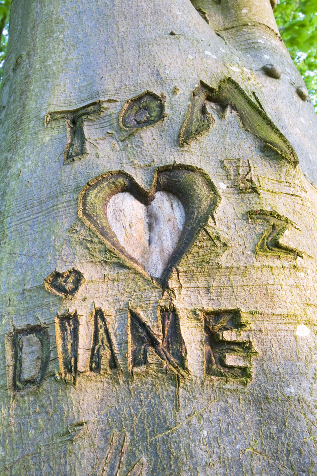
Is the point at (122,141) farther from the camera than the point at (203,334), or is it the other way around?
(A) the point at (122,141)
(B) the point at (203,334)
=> A
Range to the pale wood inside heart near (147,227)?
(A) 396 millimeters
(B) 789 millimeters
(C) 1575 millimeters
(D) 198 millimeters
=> B
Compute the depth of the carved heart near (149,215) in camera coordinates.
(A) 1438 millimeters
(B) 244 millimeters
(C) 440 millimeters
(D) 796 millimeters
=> D
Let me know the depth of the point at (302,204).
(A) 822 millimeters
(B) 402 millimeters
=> A
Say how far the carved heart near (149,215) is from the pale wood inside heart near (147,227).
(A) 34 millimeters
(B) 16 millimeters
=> B
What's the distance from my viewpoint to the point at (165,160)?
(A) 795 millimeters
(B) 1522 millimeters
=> A
